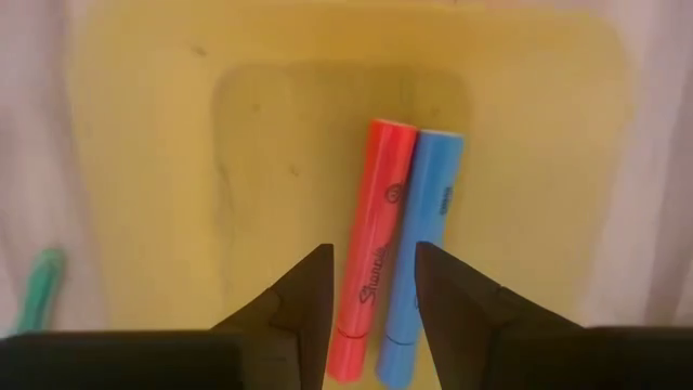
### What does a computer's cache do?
It keeps frequently used data close at hand so it can be accessed faster.

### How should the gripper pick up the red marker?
Grip gently across its barrel

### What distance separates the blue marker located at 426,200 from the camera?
about 14.2 centimeters

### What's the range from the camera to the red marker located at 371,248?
about 14.4 centimeters

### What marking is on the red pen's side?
dark lettering reading "Sharpie"

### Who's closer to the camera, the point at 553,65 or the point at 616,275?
the point at 553,65

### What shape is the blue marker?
a long, thin cylinder

